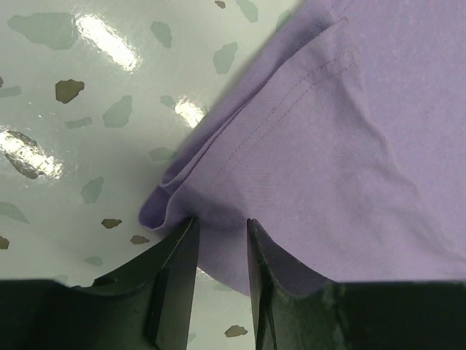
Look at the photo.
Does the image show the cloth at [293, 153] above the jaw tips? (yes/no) yes
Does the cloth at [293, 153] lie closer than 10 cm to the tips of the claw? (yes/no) yes
